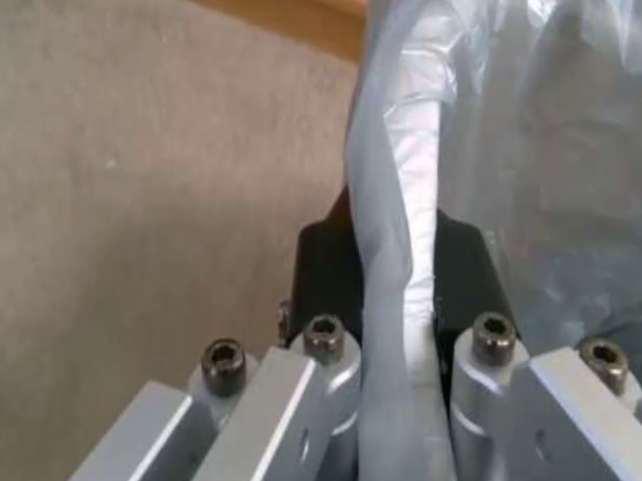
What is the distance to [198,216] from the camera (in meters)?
0.408

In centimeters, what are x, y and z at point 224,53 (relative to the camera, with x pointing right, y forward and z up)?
(-9.1, 46.7, 13.2)

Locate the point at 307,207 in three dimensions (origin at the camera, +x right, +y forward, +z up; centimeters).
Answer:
(-1.2, 44.5, 2.2)

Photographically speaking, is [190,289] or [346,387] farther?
[190,289]

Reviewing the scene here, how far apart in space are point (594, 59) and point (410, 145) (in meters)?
0.087

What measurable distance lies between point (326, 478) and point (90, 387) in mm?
289

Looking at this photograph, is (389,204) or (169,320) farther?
(169,320)

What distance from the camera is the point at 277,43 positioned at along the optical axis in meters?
0.491

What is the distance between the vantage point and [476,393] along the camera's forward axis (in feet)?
0.293

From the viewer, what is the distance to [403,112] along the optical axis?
12.1 cm

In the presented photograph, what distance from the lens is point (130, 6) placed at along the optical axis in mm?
453

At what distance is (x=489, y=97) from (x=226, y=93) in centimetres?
33.1

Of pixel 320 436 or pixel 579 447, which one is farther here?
pixel 320 436

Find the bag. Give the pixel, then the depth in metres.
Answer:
(401, 245), 0.109 metres

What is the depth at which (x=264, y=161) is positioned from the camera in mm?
445

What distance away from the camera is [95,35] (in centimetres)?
43.4

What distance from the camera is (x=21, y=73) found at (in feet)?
1.325

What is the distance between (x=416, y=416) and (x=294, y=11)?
42.0 cm
